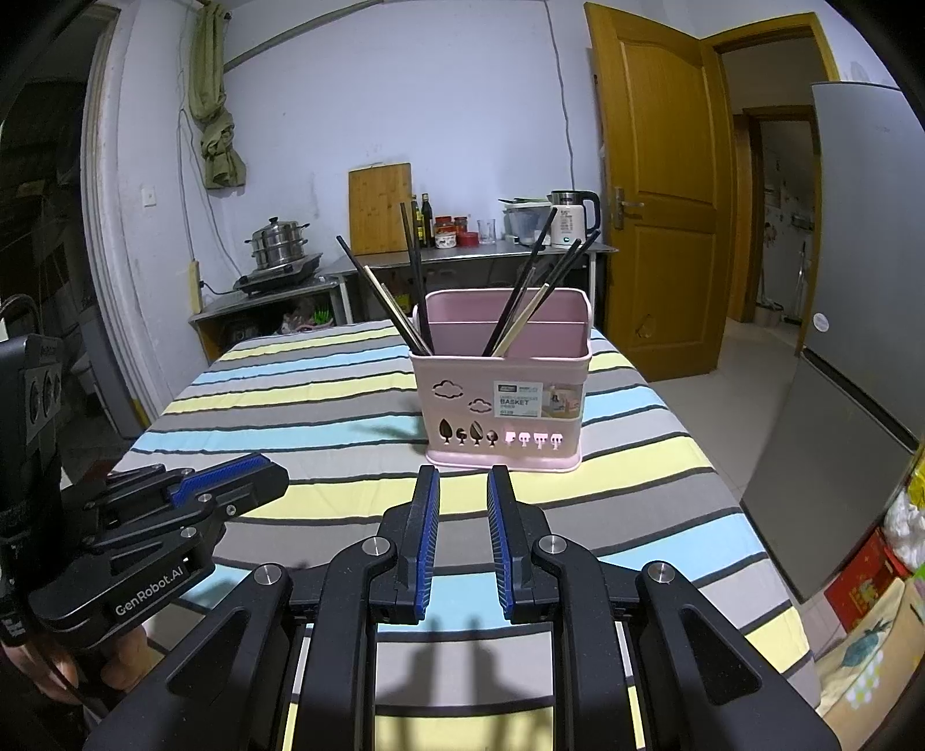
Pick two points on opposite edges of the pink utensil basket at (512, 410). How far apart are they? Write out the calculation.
Physical size ≈ 13.6 cm
Edge pixels: (416, 377), (586, 380)
Size in the image = √((586 − 416)² + (380 − 377)²) = 170 px
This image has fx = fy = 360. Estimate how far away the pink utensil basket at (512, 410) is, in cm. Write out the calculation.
Distance = focal length × physical size / size in the image = 360 × 13.6 / 170 = 28.8 cm
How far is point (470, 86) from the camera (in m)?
1.261
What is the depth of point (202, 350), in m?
1.302
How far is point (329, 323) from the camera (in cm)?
134.9
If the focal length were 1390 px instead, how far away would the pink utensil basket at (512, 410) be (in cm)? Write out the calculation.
Distance = focal length × physical size / size in the image = 1390 × 13.6 / 170 = 111.2 cm
